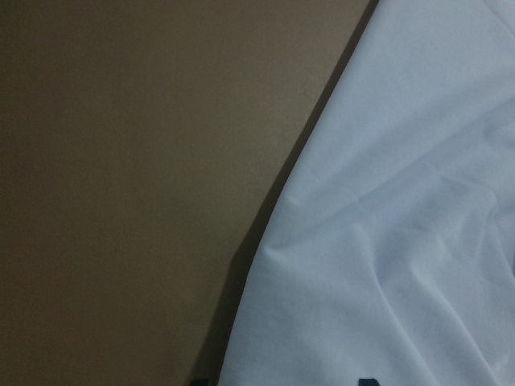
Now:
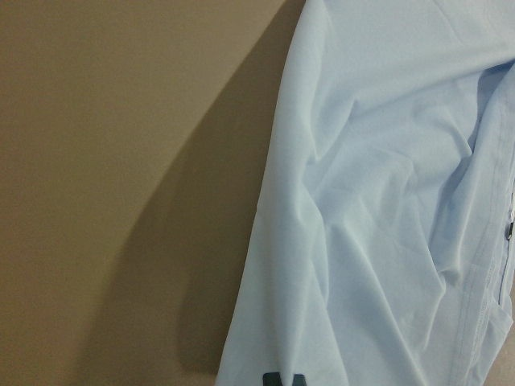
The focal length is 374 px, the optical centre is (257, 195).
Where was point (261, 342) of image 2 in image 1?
out of view
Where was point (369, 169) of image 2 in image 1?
[446, 201]
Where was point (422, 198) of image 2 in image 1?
[502, 226]
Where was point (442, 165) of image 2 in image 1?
out of view
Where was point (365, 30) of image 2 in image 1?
[428, 54]
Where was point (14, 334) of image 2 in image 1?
out of view
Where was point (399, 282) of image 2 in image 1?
[487, 322]
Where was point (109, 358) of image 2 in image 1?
out of view
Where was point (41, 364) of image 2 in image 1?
out of view
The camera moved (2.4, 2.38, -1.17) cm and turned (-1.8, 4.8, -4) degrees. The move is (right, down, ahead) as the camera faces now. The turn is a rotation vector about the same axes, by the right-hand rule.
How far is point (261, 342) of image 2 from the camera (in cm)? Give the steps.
Same point in image 1: out of view, so can't triangulate
Depth by eye ≈ 16.9 cm
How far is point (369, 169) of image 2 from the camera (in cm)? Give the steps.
Same point in image 1: (446, 201)
Lens distortion: small
Corrected for the turn = (446, 201) rotated by (1.8, -4.8, 4) degrees = (408, 201)
Shift in x = 408 - 369 = 39 px
Pixels from centre = 408 - 257 = 151 px
Depth = (focal length × move right - pixels from centre × move ahead) / shift = (374 × 2.4 - 151 × (-1.17)) / 39 = (897.6 - (-176.67)) / 39 = 1074.27 / 39 = 27.5 cm
